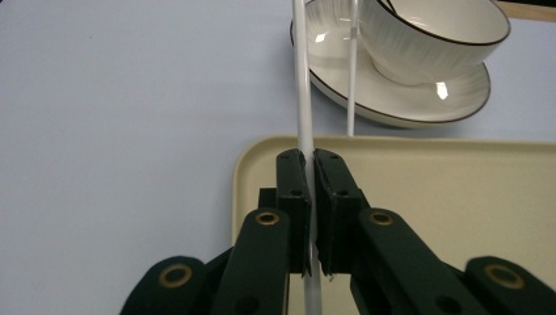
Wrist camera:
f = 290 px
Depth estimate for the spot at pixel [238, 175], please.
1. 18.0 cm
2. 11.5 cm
1
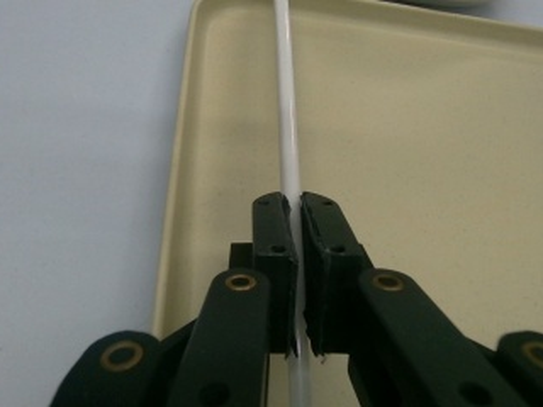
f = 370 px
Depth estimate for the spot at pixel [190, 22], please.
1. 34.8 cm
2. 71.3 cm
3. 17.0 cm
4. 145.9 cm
3
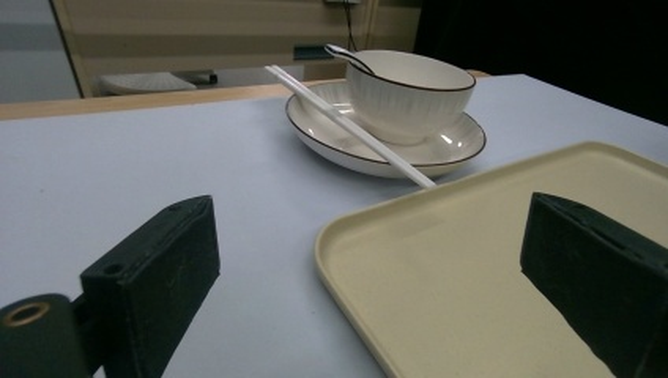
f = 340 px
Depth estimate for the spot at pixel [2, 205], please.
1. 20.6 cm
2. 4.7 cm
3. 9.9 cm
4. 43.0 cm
1
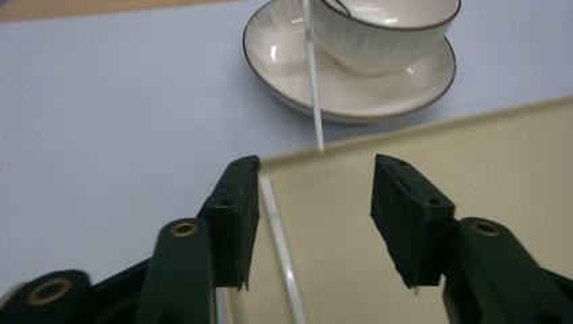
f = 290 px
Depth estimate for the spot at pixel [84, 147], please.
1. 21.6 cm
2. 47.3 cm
1
